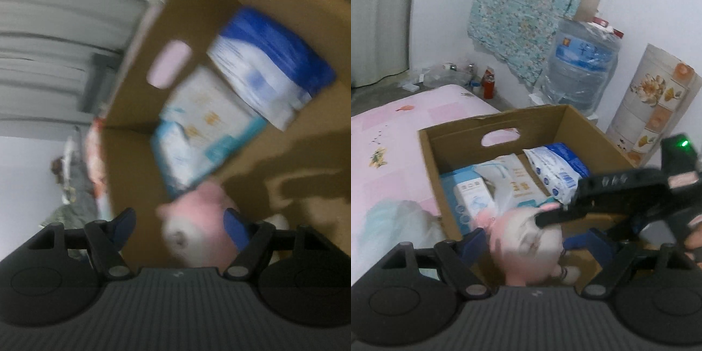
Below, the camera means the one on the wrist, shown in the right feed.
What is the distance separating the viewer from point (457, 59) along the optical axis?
179.6 centimetres

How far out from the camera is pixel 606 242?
10.4 centimetres

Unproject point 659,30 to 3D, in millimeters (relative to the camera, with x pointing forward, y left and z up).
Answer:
(503, -506, 581)

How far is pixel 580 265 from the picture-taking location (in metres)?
0.286

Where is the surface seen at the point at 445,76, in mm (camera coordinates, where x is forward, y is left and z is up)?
(1571, 741, 905)

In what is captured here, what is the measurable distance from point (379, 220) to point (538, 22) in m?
1.273

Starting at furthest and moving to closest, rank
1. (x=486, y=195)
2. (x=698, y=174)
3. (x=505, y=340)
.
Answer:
(x=486, y=195), (x=698, y=174), (x=505, y=340)

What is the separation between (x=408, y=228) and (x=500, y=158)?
0.211 metres

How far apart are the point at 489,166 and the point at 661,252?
0.306 meters

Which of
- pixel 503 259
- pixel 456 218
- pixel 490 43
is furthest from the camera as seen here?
pixel 490 43

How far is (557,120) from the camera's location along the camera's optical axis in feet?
1.340

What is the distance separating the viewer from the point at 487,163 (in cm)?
35.1

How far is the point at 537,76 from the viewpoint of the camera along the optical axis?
3.765 feet

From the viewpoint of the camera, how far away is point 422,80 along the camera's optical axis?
161.0 centimetres

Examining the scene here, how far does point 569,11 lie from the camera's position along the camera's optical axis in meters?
0.779

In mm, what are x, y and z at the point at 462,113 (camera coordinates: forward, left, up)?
(516, 176, 171)

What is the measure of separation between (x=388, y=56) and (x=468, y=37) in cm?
89.5

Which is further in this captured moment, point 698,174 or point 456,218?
point 456,218

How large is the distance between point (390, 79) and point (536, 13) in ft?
5.517

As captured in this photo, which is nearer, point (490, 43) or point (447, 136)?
point (447, 136)

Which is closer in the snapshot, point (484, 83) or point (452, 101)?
point (452, 101)

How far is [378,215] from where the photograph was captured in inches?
6.87

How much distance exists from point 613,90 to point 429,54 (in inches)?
72.35
